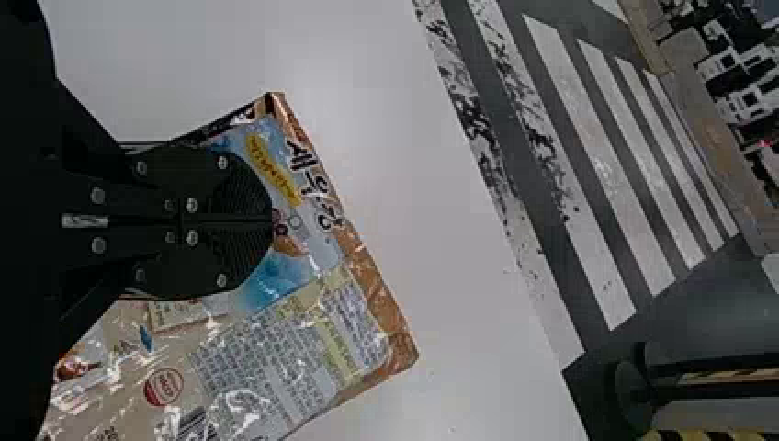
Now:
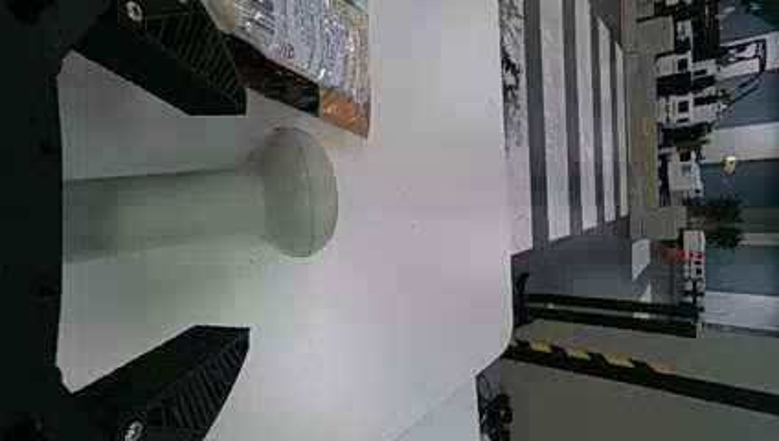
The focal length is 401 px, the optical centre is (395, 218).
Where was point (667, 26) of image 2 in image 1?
[692, 35]
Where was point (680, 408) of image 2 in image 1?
out of view
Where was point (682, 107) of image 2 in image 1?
[749, 100]
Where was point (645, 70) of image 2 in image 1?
[689, 84]
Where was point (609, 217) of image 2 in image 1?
[715, 244]
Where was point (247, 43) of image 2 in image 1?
out of view
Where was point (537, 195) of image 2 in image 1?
[619, 253]
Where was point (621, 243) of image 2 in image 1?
[745, 264]
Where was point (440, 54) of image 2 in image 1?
[427, 266]
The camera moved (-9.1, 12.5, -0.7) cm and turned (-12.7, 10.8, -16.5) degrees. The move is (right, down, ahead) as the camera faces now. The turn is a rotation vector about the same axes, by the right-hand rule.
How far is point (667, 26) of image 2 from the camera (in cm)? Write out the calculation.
Same point in image 1: (692, 35)
Lens distortion: small
Without the rotation = (692, 35) rotated by (12.7, -10.8, 16.5) degrees = (661, 33)
Shift in y = 33 − 26 = 7 px, too small to triangulate
Estimated depth ≈ 533.4 cm
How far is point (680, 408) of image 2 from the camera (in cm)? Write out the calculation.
Same point in image 1: out of view, so can't triangulate
Estimated depth ≈ 174.2 cm
